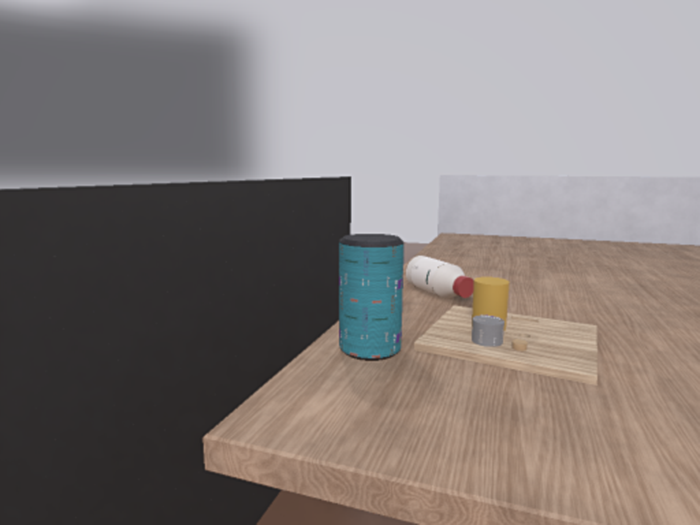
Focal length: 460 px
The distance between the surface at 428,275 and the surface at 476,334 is 21.5 cm.
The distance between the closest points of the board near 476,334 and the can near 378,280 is 1.4 cm.
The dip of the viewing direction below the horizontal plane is 11°.
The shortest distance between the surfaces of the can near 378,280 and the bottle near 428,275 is 17.6 cm.
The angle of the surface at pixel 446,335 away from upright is 90°.
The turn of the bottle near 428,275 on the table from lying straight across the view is 64°.
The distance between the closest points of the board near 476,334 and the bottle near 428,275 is 3.0 cm.
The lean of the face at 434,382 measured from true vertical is 90°.
